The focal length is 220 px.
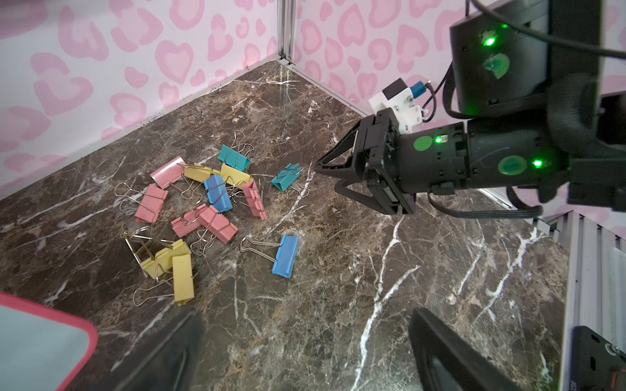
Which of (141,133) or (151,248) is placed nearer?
(151,248)

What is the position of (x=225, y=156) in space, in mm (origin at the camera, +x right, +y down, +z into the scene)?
(-136, -61, 371)

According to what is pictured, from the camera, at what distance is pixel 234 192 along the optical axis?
0.350 m

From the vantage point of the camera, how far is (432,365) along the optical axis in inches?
3.15

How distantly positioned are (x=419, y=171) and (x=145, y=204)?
347mm

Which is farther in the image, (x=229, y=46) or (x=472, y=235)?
(x=229, y=46)

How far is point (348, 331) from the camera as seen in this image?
0.272 m

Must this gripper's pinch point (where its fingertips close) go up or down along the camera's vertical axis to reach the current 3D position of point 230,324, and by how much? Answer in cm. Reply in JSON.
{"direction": "down", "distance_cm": 9.5}

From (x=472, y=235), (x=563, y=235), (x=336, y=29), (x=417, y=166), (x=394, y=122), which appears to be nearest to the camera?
(x=417, y=166)

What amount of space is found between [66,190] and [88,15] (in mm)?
234

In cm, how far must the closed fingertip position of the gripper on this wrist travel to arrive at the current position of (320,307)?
20.7

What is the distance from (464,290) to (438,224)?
97mm

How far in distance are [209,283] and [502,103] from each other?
1.089ft

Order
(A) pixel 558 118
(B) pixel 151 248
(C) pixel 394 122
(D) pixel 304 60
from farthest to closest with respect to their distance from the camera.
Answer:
(D) pixel 304 60, (B) pixel 151 248, (C) pixel 394 122, (A) pixel 558 118

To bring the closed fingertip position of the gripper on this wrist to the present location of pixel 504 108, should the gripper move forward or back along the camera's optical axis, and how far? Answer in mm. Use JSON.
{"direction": "forward", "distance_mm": 52}

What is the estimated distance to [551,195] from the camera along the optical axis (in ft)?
0.499

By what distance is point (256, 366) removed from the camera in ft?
0.803

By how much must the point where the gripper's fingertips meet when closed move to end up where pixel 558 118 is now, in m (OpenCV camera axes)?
(0.150, -0.093, 0.035)

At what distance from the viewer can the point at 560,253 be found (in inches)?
14.55

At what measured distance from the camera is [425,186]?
19.9cm

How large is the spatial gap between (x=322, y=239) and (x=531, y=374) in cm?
30.2

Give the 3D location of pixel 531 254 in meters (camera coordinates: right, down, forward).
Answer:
(0.372, 0.092, 0.360)

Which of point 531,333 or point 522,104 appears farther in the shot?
point 531,333

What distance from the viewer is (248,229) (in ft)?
1.061

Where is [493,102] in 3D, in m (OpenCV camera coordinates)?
(0.129, -0.059, 0.150)

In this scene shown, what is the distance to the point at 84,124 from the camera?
35.0 cm

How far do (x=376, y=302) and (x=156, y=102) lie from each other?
507 millimetres
